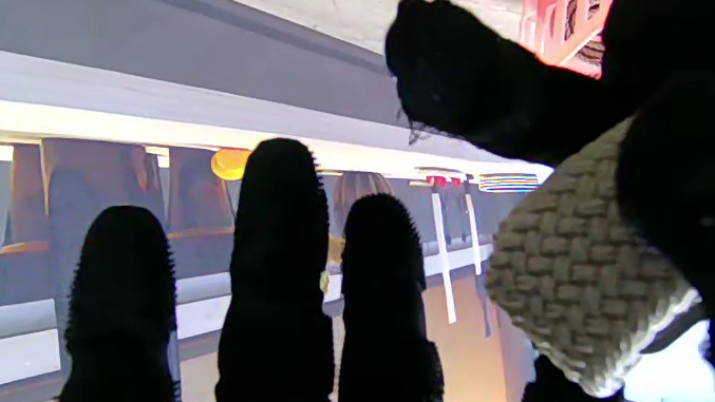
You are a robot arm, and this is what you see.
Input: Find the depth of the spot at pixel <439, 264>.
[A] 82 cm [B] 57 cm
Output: A
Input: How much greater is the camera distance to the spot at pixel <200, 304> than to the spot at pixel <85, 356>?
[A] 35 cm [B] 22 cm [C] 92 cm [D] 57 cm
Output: A
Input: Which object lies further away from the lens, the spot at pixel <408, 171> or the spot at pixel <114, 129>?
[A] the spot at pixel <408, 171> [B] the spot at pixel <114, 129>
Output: A
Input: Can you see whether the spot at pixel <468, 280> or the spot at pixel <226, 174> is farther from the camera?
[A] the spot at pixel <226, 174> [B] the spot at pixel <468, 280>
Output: B
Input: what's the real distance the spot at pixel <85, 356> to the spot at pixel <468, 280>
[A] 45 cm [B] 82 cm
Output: B
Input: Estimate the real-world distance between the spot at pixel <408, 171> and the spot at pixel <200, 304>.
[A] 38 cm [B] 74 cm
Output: A
